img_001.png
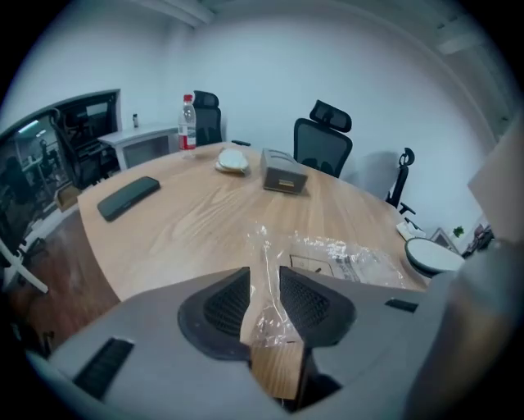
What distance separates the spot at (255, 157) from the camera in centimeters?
57.9
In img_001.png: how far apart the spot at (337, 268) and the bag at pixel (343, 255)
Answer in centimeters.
4.4
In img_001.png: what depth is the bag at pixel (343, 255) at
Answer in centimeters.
21.8
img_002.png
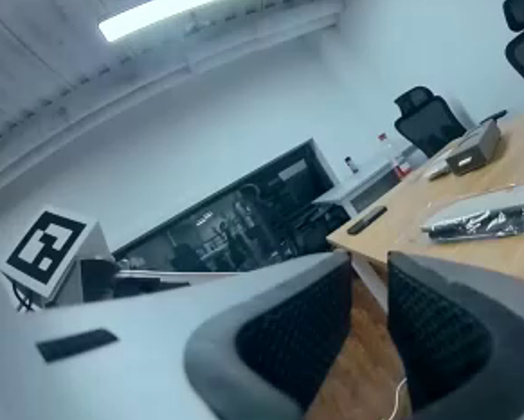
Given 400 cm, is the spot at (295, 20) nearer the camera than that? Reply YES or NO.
YES.
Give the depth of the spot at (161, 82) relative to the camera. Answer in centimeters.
266.2
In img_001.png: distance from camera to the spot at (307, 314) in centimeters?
7.1
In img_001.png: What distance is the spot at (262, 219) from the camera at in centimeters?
25.4
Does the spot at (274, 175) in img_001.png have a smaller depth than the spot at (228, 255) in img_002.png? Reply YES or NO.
YES.
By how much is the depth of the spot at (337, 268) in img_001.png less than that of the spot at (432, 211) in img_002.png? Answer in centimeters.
40.7
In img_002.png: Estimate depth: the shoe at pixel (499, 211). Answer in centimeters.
32.7
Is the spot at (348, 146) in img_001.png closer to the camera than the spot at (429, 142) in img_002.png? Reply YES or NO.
YES.
